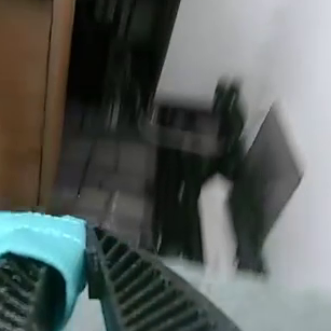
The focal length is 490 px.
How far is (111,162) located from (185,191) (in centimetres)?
24.4

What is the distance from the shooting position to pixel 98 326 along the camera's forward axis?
39.2 centimetres

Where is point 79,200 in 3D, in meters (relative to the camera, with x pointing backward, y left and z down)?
(-1.272, 0.226, 0.091)

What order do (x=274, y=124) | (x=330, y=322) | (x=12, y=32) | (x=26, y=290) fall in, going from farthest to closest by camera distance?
(x=274, y=124) > (x=12, y=32) > (x=330, y=322) > (x=26, y=290)

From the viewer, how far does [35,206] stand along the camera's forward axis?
1217mm

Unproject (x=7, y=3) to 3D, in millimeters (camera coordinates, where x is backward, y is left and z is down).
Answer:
(-856, 286, -293)

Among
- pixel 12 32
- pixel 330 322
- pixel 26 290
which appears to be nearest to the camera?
pixel 26 290

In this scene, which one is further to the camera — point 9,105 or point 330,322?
point 9,105

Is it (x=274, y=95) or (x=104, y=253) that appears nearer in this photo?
(x=104, y=253)

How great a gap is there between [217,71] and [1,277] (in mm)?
1374

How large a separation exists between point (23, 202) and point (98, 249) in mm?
1134

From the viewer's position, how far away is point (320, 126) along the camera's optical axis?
1009 mm

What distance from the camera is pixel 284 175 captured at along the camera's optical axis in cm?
108.7

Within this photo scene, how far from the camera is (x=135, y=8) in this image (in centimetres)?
136.2

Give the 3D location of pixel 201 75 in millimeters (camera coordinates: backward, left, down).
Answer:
(-1441, -103, -264)

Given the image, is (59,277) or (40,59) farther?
(40,59)

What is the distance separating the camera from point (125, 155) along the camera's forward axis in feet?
4.637

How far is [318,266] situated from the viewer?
0.956 m

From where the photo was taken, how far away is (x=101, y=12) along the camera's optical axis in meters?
1.362

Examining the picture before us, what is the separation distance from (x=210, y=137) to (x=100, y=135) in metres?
0.325

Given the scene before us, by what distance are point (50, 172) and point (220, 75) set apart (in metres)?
0.588

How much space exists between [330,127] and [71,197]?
0.650 meters

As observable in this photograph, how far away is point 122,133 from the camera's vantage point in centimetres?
147.9
